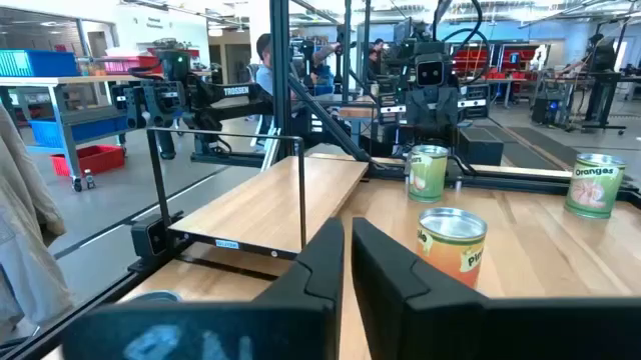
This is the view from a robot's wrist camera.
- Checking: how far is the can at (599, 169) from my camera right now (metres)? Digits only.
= 0.541
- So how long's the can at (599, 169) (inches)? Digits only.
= 4.4
